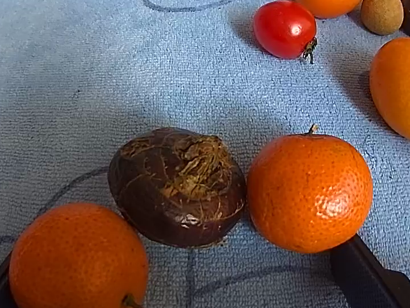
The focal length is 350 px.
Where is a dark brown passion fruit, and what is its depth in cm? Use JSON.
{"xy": [178, 186], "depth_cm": 9.1}
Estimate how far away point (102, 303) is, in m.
0.08
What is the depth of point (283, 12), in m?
0.14
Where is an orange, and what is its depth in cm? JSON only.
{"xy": [78, 271], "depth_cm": 7.8}
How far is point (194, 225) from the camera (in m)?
0.09
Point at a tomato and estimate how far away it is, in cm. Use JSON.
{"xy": [284, 30], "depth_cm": 14.3}
